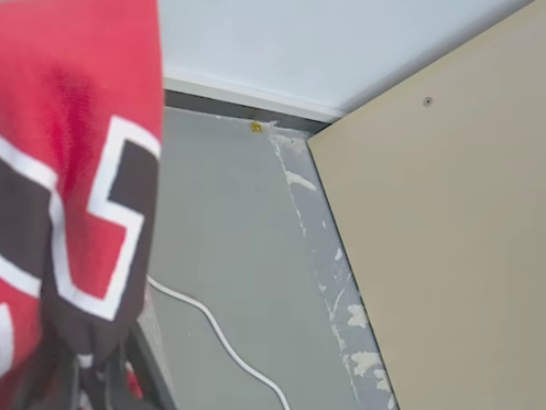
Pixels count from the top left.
**Is the spot at 418,354 at a shallower depth than the grey floor at pixel 232,241? Reply YES or NO.**
NO

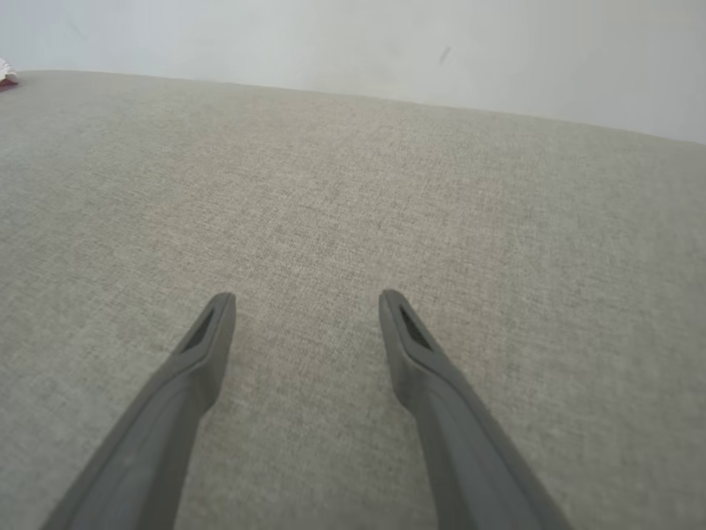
**Is the pale wall at pixel 364,44 at a shallower depth than the spot at 203,342? Reply YES or NO.**
NO

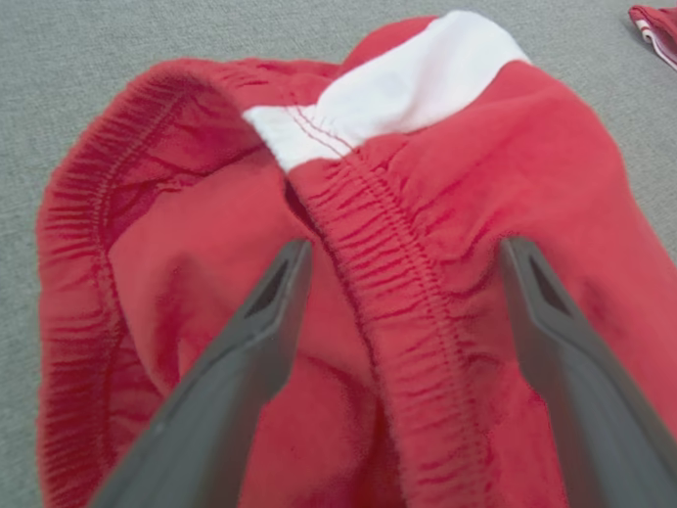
**Is the spot at 26,133 at a shallower depth than the spot at 385,0? Reply YES or NO.**
YES

